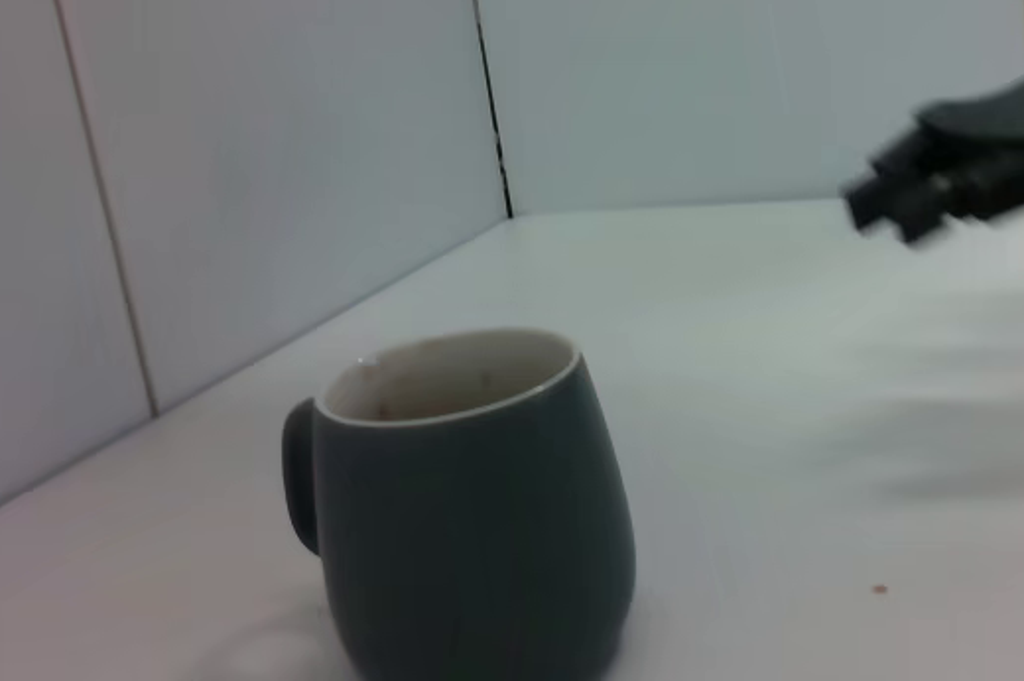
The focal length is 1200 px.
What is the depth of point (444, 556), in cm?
31.7
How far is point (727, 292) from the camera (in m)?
0.69
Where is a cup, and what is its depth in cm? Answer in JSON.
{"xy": [457, 498], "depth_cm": 31.7}
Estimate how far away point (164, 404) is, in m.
0.63
